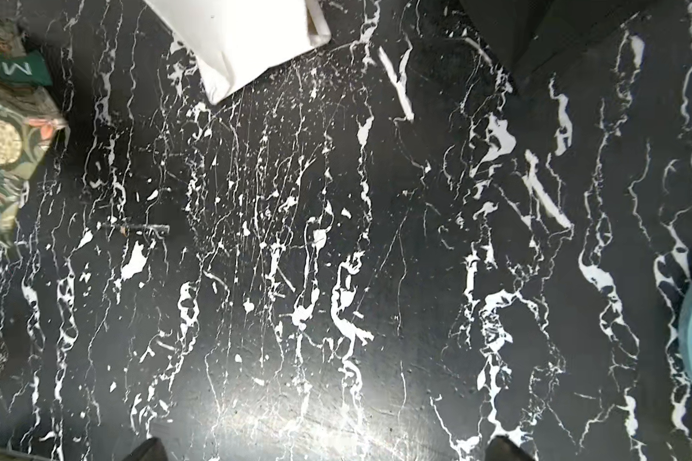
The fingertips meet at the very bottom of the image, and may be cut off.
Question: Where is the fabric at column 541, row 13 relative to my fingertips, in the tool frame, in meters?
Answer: 0.156 right, then 0.136 up, then 0.234 forward

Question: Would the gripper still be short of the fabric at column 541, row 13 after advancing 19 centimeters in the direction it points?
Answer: Yes

